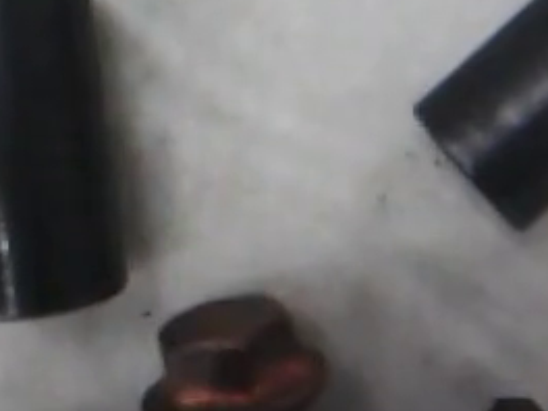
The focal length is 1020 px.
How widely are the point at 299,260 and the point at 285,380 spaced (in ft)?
0.04

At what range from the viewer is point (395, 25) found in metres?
0.10

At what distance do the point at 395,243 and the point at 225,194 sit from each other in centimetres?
1.9

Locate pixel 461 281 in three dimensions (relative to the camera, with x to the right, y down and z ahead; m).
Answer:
(0.021, 0.008, 0.111)

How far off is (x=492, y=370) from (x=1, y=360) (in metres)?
0.05

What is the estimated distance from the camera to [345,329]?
0.370 ft

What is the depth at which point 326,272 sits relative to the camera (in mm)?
111

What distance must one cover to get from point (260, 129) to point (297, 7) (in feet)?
0.04

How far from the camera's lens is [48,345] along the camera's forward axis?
0.369 feet

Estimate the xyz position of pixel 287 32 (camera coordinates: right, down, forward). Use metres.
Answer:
(0.001, -0.018, 0.104)

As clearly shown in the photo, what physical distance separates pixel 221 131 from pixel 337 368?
0.03m

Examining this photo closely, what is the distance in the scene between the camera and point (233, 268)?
0.11 m

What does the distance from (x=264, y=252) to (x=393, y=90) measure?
0.073ft

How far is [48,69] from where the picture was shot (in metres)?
0.09

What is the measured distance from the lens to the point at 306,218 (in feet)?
0.36

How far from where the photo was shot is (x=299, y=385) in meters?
0.10

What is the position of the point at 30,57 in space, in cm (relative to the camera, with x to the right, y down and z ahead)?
(-2.2, -1.3, 9.3)

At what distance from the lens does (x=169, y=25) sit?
10.4cm
